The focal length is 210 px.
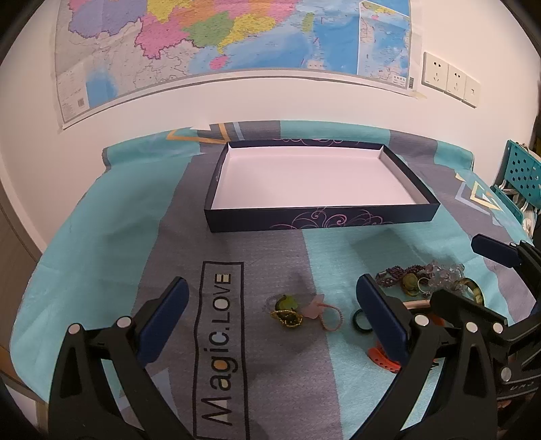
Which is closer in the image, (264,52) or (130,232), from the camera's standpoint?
(130,232)

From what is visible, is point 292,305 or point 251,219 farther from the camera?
point 251,219

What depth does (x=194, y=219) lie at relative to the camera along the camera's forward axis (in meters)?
0.241

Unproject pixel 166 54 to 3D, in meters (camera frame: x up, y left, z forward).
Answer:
(0.330, 0.213, 0.280)

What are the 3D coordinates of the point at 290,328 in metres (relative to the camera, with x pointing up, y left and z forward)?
(-0.086, -0.015, 0.147)

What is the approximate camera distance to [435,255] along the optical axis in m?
0.190

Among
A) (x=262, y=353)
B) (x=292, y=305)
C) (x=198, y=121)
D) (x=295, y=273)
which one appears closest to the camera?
(x=262, y=353)

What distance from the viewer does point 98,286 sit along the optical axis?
15.9 cm

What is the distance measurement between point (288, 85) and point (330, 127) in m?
0.124

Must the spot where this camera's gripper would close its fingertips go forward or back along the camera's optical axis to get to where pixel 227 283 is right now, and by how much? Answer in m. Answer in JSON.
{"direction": "forward", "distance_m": 0.047}

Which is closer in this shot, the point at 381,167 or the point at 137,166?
the point at 381,167

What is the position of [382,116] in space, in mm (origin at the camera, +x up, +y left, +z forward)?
(233, -255, 387)

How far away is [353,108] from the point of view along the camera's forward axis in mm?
380

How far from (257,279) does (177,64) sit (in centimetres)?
42.1

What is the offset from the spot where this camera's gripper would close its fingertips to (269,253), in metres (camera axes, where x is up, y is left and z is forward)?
(0.000, 0.002, 0.073)

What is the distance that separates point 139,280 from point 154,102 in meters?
0.377

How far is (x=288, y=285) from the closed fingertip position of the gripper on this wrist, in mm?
55

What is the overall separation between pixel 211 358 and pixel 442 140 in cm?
67.9

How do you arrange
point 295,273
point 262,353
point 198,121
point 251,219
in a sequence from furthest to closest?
1. point 198,121
2. point 251,219
3. point 295,273
4. point 262,353

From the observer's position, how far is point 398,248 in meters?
0.202

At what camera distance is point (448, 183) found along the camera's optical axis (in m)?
0.312

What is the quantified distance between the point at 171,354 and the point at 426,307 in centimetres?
21.1

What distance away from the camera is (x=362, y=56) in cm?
30.0

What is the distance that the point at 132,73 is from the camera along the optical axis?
0.291 m

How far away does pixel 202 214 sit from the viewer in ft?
0.808

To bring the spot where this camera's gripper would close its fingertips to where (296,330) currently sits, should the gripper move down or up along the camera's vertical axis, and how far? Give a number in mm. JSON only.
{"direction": "down", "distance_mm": 53}

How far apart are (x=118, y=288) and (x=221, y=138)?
0.337 m
